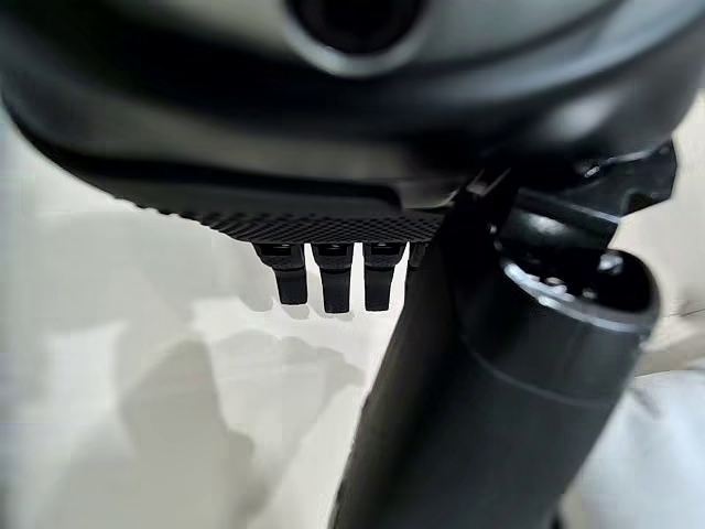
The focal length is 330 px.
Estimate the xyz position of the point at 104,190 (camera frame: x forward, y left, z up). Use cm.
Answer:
(6.4, 5.1, 1.7)

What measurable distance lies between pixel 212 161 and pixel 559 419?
7.6 centimetres

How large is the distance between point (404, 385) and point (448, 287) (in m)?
0.025

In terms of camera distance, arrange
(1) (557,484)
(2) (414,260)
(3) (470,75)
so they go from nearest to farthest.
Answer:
(3) (470,75) < (1) (557,484) < (2) (414,260)

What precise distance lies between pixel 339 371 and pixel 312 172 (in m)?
0.155

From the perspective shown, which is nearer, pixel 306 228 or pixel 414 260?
pixel 306 228

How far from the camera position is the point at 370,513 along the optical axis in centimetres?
8.4

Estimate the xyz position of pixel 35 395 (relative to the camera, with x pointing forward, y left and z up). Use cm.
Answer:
(16.2, 16.4, -5.8)

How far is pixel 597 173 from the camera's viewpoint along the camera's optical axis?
59mm

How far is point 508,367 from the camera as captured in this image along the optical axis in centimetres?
5.9

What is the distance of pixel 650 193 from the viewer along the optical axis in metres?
0.059

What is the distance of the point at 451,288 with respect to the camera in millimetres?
65

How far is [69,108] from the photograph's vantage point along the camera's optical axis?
50mm

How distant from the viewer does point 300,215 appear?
7.6 centimetres

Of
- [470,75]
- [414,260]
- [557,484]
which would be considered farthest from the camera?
[414,260]

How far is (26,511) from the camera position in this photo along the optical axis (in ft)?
0.526

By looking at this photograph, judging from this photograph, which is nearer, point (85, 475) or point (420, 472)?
point (420, 472)

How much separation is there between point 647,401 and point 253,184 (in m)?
0.359

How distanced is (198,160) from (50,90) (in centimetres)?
2.1

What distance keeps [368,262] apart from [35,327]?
17.1 cm

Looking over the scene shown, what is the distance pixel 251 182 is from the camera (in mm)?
62

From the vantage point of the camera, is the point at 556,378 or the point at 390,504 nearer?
the point at 556,378

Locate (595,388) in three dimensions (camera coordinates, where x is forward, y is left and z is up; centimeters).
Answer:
(5.7, -3.9, -1.9)
